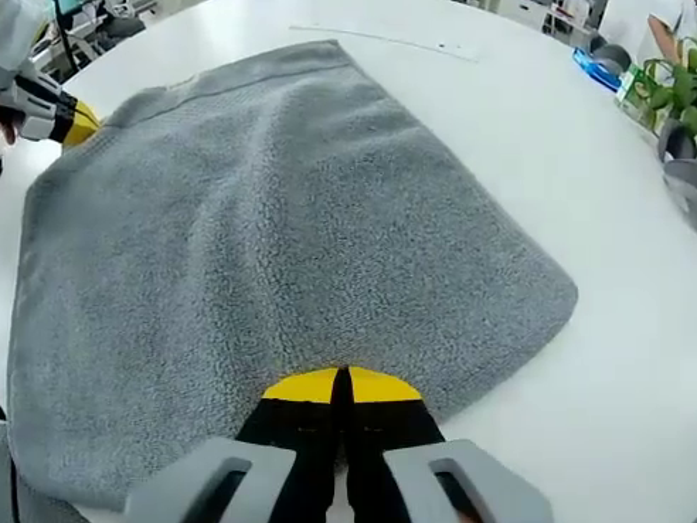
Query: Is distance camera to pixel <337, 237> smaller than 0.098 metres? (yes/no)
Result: no
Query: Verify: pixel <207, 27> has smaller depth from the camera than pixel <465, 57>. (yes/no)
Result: no
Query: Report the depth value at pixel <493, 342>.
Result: 0.123 metres
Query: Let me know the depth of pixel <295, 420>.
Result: 0.078 metres
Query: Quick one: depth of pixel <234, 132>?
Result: 0.192 metres
